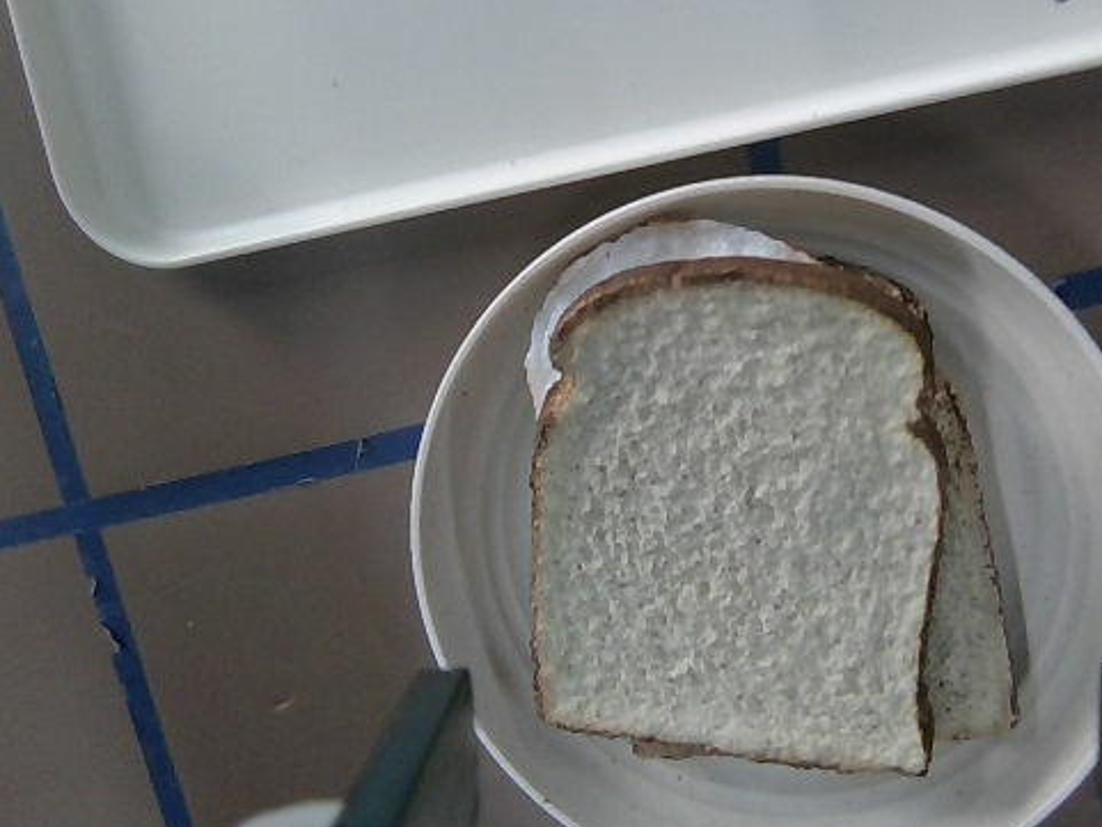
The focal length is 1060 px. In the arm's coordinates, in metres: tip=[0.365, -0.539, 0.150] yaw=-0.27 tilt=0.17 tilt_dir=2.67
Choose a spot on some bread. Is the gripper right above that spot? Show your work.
Bread: at (738, 466)
Where the gripper would land: (820, 519)
Offset right in the picture: about -0.020 m
Offset up in the picture: about 0.013 m
Picture right, in the arm's axes = (cos(yaw), sin(yaw)) = (cos(-0.27), sin(-0.27)) = (0.964, -0.267)
Picture up, in the arm's axes = (-sin(yaw), cos(yaw)) = (0.267, 0.964)
Move = offset right * picture right + offset up * picture up = -0.020 * (0.964, -0.267) + 0.013 * (0.267, 0.964) = (-0.016, 0.018) m
Target = tip + move = (0.365, -0.539) + (-0.016, 0.018) = (0.349, -0.521) m
Distance to move = sqrt((-0.016)^2 + 0.018^2) = 0.024 m
Lined up (within 0.02 m)? 0.024 >= 0.02, so no
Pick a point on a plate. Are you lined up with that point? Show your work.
Plate: at (1059, 443)
Where the gripper would land: (820, 519)
Offset right in the picture: about 0.061 m
Offset up in the picture: about 0.014 m
Picture right, in the arm's axes = (cos(yaw), sin(yaw)) = (cos(-0.27), sin(-0.27)) = (0.964, -0.267)
Picture up, in the arm's axes = (-sin(yaw), cos(yaw)) = (0.267, 0.964)
Move = offset right * picture right + offset up * picture up = 0.061 * (0.964, -0.267) + 0.014 * (0.267, 0.964) = (0.063, -0.003) m
Target = tip + move = (0.365, -0.539) + (0.063, -0.003) = (0.428, -0.542) m
Distance to move = sqrt(0.063^2 + (-0.003)^2) = 0.063 m
Lined up (within 0.02 m)? 0.063 >= 0.02, so no
